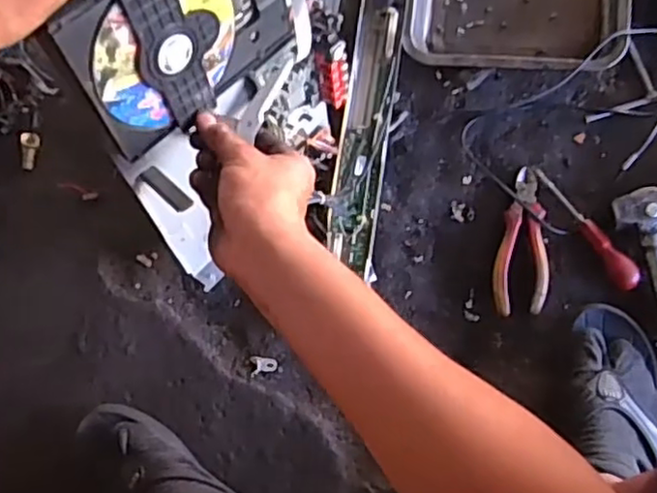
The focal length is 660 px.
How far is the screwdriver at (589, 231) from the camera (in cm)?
76.5
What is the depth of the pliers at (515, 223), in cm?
76.7
